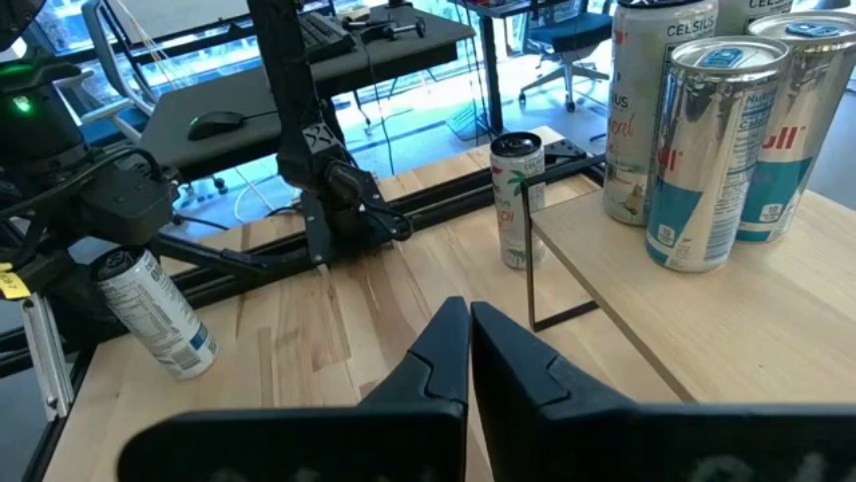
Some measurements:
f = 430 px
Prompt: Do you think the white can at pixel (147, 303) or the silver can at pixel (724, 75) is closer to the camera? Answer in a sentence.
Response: Of the white can at pixel (147, 303) and the silver can at pixel (724, 75), the shallower in depth is the silver can.

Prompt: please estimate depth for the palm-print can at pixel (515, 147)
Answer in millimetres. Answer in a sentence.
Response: The palm-print can at pixel (515, 147) lies at roughly 453 millimetres from the camera.

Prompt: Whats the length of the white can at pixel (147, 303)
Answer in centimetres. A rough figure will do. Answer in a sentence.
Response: The actual length of the white can at pixel (147, 303) is close to 16 centimetres.

